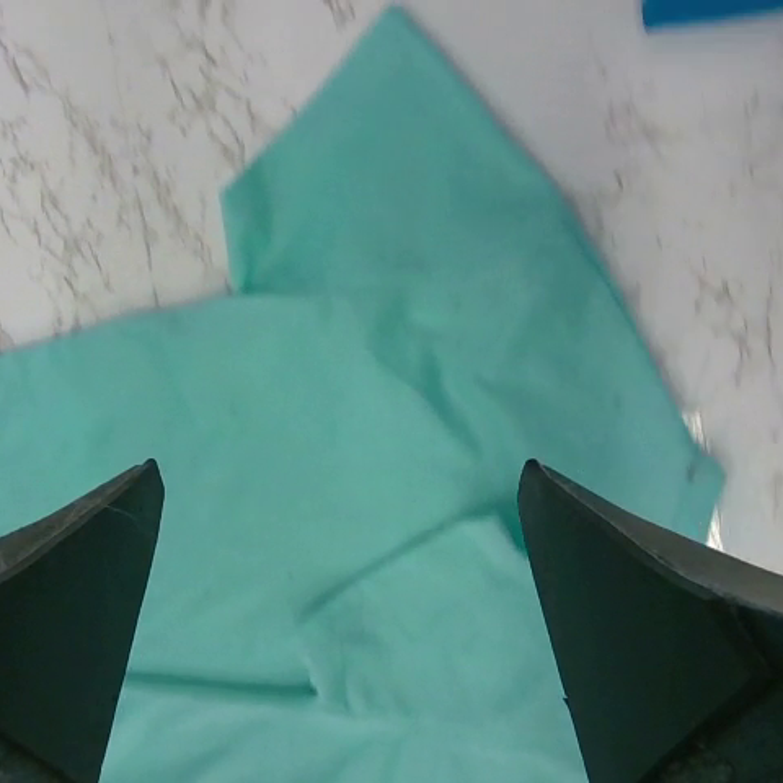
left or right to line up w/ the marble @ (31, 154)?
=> left
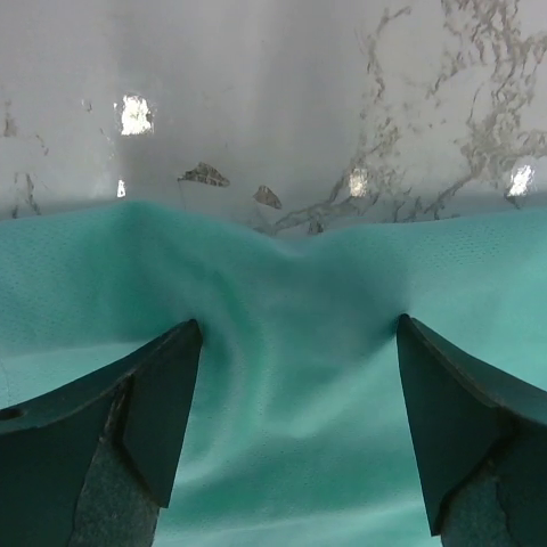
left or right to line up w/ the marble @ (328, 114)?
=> right
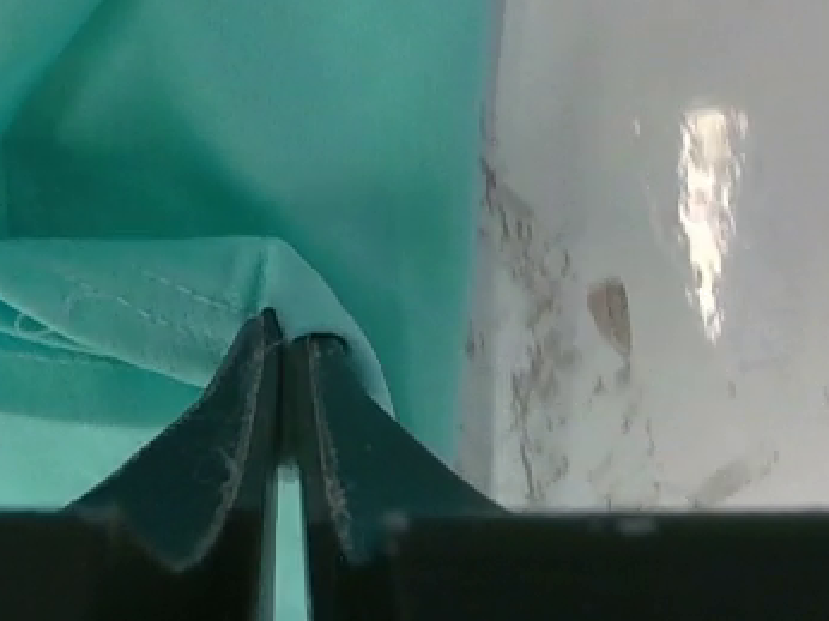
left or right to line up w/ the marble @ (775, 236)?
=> right
